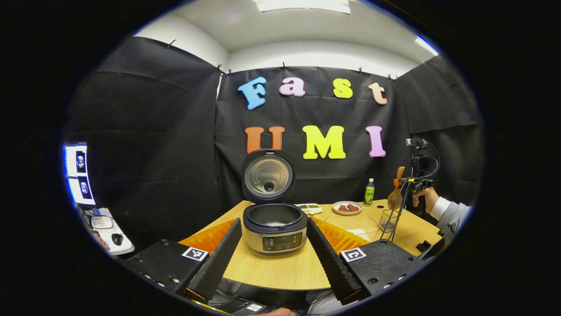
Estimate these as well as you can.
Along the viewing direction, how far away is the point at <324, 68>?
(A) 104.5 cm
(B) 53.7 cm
A
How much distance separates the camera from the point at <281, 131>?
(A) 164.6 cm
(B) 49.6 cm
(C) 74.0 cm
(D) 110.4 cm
D
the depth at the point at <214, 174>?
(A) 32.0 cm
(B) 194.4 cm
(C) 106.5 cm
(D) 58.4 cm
C
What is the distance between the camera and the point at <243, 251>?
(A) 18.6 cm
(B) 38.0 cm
B
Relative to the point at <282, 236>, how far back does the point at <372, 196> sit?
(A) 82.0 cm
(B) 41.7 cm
B
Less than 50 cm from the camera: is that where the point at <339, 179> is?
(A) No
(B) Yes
A
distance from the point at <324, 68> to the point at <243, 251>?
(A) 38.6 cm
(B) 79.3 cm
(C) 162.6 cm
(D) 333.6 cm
C
